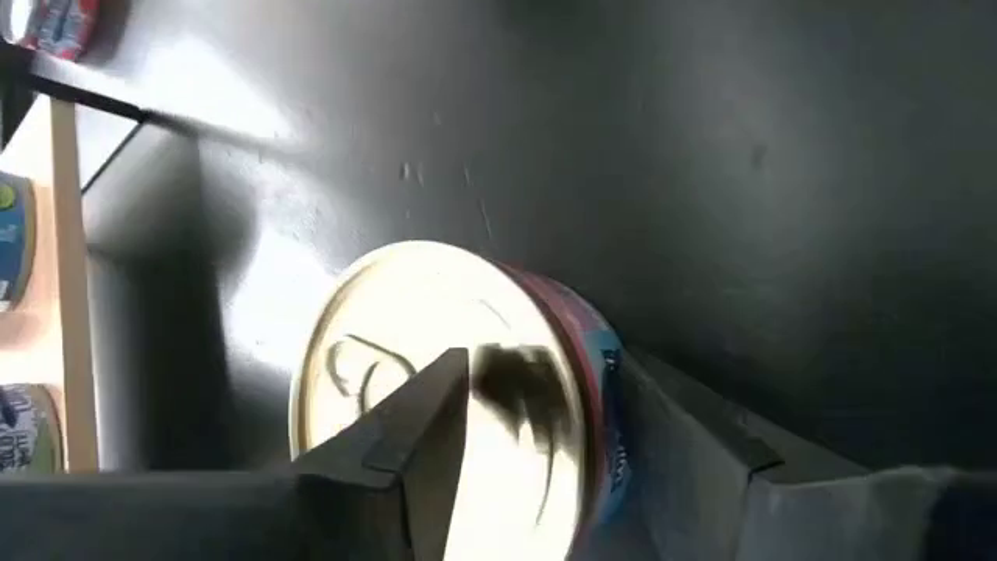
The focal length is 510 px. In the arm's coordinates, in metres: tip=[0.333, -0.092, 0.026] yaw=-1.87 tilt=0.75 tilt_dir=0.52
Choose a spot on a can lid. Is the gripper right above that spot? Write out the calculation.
Can lid: at (444, 306)
Going straight down, the gripper lands at: (548, 374)
Gap right in the image ≈ -0.018 m
Gap up in the image ≈ 0.014 m
Image right, in the arm's axes = (cos(yaw), sin(yaw)) = (cos(-1.87), sin(-1.87)) = (-0.295, -0.956)
Image up, in the arm's axes = (-sin(yaw), cos(yaw)) = (0.956, -0.295)
Move = gap right × image right + gap up × image up = -0.018 × (-0.295, -0.956) + 0.014 × (0.956, -0.295) = (0.019, 0.013) m
Target = tip + move = (0.333, -0.092) + (0.019, 0.013) = (0.352, -0.079) m
Distance to move = √(0.019² + 0.013²) = 0.023 m
Lined up (within 0.02 m)? 0.023 ≥ 0.02, so no
